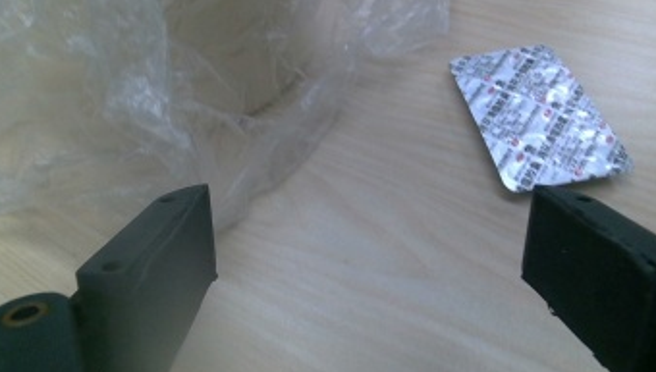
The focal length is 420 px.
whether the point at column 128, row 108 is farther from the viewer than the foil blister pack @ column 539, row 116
No

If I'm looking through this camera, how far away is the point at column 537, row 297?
Around 158 millimeters.

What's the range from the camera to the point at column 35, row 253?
Looks like 186 millimeters.

